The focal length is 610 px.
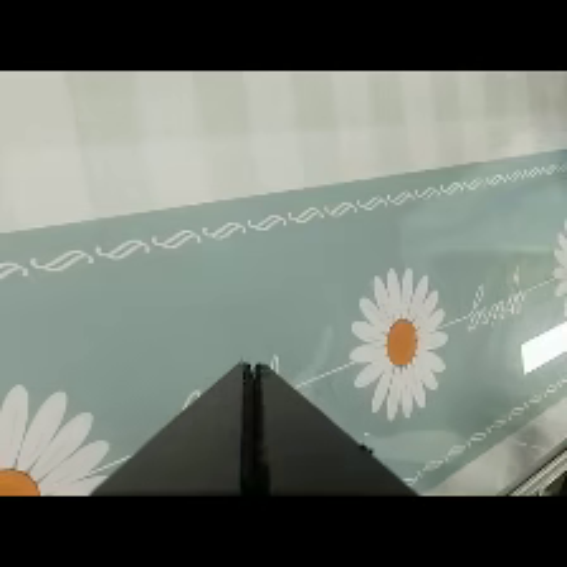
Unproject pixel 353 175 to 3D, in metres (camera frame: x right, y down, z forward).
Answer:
(0.065, -0.086, 0.444)

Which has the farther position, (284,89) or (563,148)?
(563,148)

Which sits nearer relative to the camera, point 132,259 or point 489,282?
point 132,259

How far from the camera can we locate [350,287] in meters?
0.443

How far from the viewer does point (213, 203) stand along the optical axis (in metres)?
0.369

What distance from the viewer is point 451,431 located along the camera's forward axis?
520mm

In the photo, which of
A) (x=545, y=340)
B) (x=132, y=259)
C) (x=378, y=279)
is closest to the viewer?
(x=132, y=259)

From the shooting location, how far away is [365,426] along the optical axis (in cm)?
45.3

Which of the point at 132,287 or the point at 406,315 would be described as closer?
the point at 132,287

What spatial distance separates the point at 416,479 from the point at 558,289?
0.281 metres

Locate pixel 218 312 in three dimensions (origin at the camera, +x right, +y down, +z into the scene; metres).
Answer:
(-0.028, 0.012, 0.372)

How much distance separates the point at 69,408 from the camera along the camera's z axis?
0.314 m

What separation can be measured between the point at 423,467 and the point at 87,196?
34.4cm

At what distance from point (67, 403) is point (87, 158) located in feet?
0.422

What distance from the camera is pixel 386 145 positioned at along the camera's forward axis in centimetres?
46.6

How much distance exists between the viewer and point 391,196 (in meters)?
0.470

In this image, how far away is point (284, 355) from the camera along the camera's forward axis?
0.405m

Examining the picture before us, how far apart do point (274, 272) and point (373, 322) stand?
0.103 metres

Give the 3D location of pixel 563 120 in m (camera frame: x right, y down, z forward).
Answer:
(0.313, -0.182, 0.637)

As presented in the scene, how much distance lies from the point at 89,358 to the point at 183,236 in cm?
8.8

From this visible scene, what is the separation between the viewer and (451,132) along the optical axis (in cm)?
51.8

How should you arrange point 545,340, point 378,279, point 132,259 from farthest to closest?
point 545,340 → point 378,279 → point 132,259

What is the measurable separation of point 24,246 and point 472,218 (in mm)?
388
